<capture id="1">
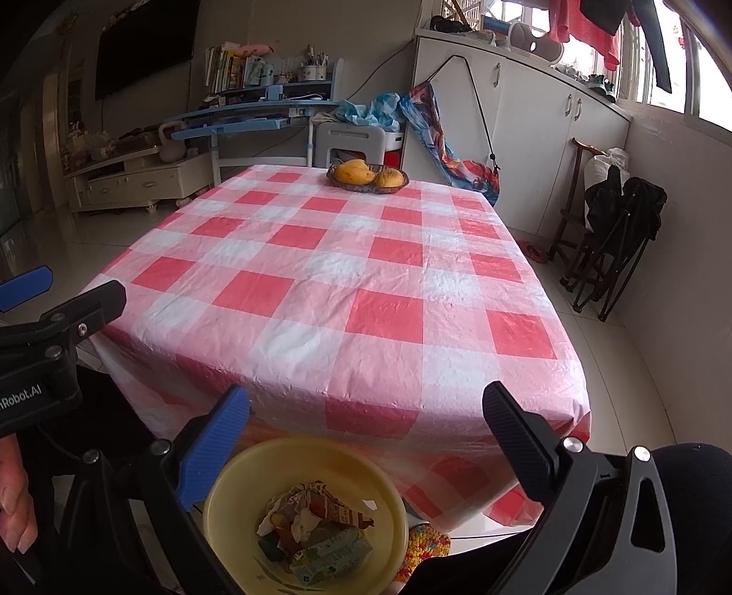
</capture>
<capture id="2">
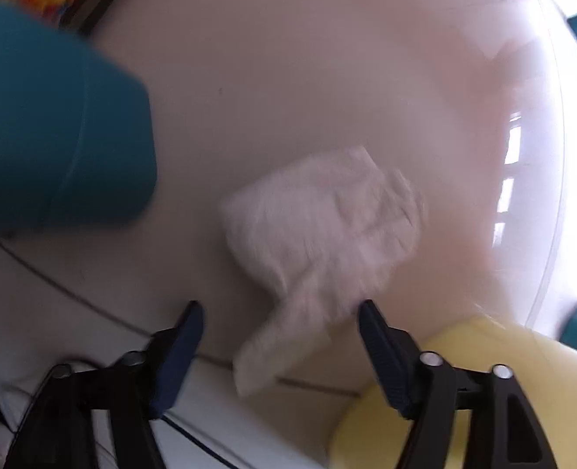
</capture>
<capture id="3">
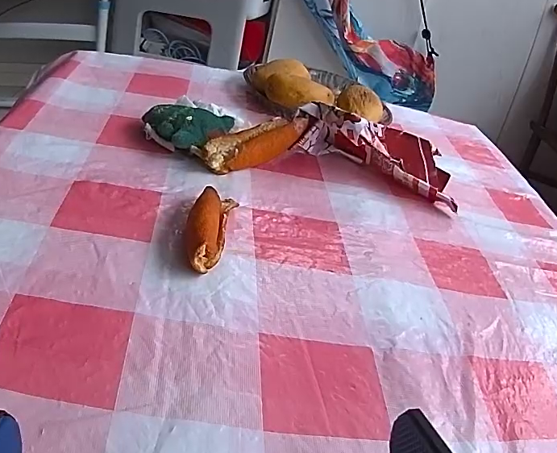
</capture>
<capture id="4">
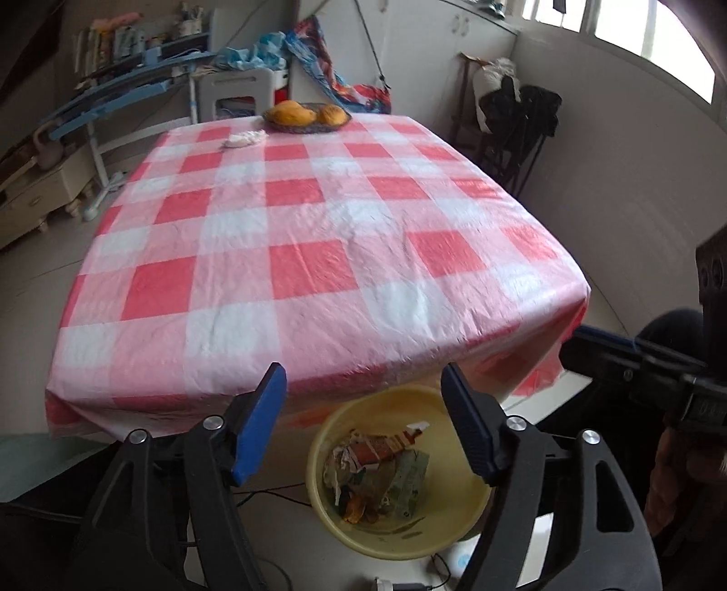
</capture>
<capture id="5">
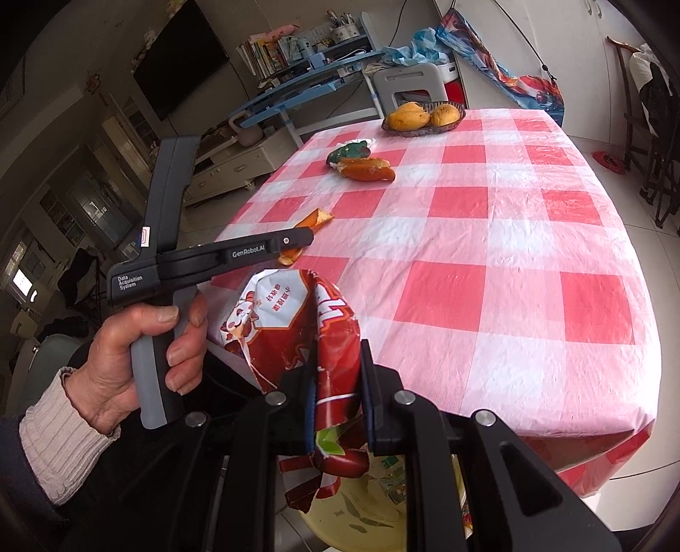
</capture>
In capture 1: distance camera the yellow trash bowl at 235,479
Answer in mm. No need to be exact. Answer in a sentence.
The z-distance from the camera to the yellow trash bowl at 235,479 is 252 millimetres.
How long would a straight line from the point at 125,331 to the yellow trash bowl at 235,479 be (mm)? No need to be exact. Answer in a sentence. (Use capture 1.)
The actual distance between the point at 125,331 and the yellow trash bowl at 235,479 is close to 203 millimetres.
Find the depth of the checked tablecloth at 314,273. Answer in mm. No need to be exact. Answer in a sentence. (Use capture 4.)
The distance between the lens and the checked tablecloth at 314,273 is 189 millimetres.
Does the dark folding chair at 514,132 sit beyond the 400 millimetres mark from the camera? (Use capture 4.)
yes
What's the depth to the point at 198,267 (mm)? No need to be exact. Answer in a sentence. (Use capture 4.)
The camera sees the point at 198,267 at a depth of 177 millimetres.
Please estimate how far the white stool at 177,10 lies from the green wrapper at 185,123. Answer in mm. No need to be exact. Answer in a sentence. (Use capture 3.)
From the white stool at 177,10 to the green wrapper at 185,123 it is 956 millimetres.
